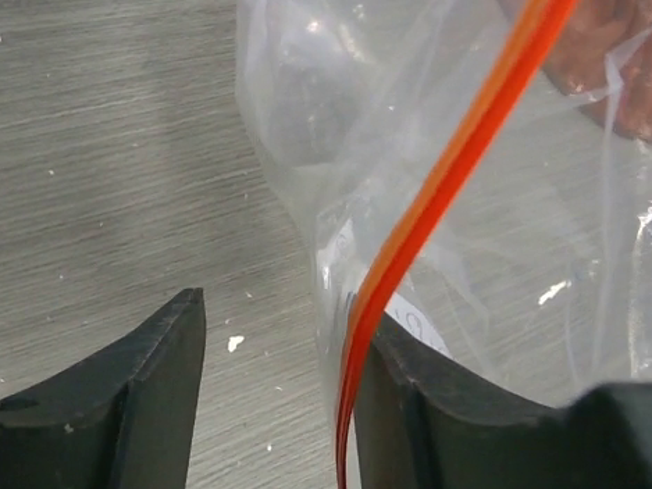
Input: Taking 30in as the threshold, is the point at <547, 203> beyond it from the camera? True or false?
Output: false
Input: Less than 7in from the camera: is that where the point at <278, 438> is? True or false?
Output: false
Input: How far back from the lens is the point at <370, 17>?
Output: approx. 13.6in
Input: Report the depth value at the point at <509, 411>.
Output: approx. 2.8in
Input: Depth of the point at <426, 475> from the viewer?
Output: approx. 2.8in
